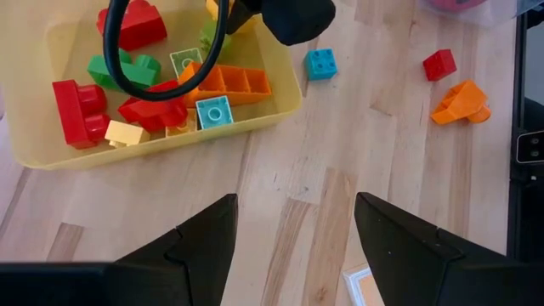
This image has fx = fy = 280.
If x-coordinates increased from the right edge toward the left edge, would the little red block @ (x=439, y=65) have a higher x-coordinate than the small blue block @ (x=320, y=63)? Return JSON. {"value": "no"}
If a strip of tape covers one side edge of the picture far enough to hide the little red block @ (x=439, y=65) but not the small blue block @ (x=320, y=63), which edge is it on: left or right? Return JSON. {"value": "right"}
